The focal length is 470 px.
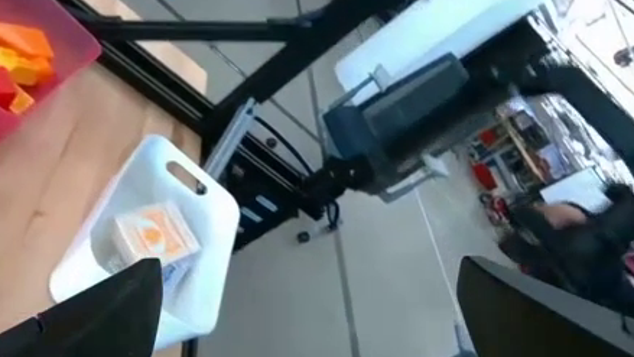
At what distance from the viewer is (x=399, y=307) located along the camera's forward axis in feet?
9.745

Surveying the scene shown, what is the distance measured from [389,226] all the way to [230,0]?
2022 millimetres

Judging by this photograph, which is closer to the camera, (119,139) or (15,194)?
(15,194)

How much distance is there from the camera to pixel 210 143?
70.4 centimetres

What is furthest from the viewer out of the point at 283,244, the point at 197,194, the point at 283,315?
the point at 283,244

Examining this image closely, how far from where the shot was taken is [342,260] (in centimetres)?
271.0

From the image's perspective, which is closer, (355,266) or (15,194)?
(15,194)

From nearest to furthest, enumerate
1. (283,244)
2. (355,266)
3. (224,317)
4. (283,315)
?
1. (224,317)
2. (283,315)
3. (283,244)
4. (355,266)

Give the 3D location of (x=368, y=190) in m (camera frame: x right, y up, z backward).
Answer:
(0.087, -0.021, -0.818)

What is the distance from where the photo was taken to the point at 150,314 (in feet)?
0.313

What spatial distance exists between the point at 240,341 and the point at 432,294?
216.6cm

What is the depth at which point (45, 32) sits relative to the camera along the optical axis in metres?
0.503

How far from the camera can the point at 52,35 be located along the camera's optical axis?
1.654ft

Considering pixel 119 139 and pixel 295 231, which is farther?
pixel 295 231

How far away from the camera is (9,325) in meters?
0.342

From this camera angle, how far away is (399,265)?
3.334m

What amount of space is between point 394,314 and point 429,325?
1.509 feet

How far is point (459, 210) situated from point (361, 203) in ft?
8.138

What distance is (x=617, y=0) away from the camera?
4.363m

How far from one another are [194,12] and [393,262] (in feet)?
6.838

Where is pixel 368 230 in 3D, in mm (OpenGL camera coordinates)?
(348, -359, -3253)

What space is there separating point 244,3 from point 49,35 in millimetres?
3267

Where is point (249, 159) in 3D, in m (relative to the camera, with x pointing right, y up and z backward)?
(-0.112, 0.030, -0.756)
